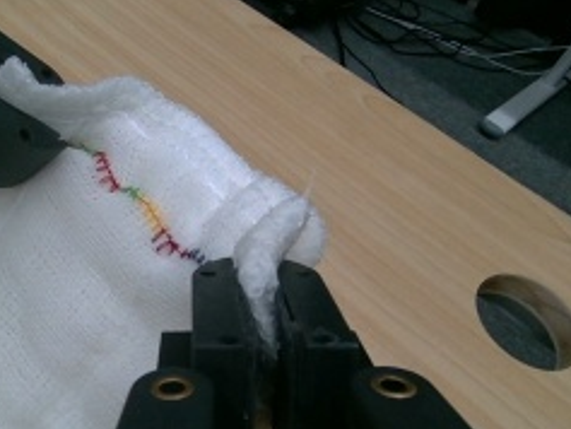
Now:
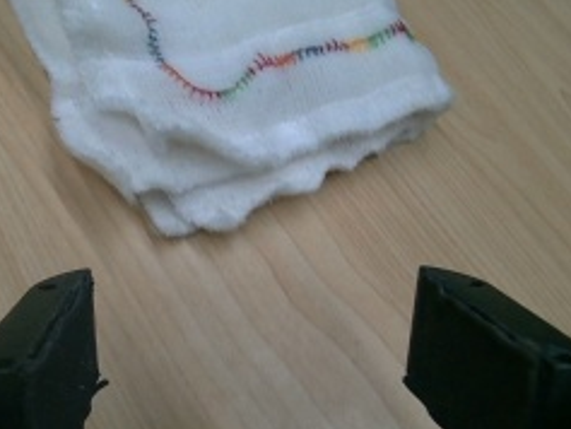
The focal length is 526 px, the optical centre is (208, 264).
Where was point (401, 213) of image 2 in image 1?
out of view
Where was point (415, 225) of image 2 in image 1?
out of view
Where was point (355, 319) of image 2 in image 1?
out of view
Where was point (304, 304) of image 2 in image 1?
out of view
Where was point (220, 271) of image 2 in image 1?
out of view
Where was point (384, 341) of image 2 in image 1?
out of view
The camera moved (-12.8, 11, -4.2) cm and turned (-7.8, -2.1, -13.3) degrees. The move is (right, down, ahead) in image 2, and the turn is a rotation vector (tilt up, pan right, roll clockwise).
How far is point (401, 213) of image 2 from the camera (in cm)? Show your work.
Match in image 1: out of view, so can't triangulate
Estimated depth: about 19.2 cm
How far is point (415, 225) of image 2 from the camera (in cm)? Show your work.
Match in image 1: out of view, so can't triangulate
Estimated depth: about 19.1 cm
